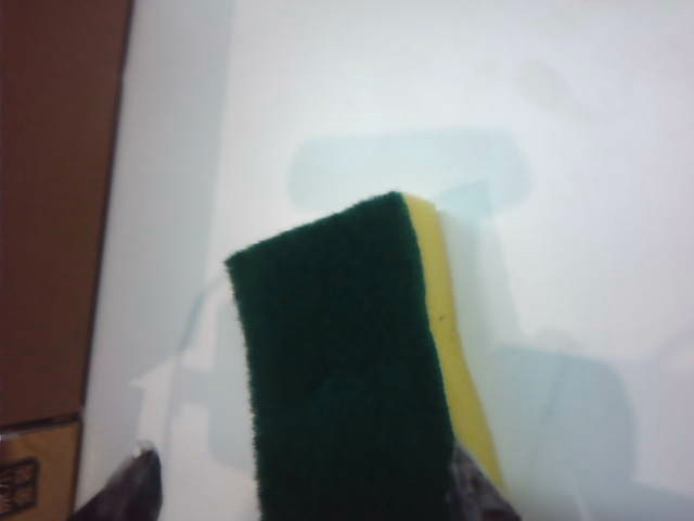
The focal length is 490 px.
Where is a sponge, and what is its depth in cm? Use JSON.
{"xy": [364, 401], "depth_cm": 14.3}
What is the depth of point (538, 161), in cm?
15.2
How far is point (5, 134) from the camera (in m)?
0.22
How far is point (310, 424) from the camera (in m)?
0.15
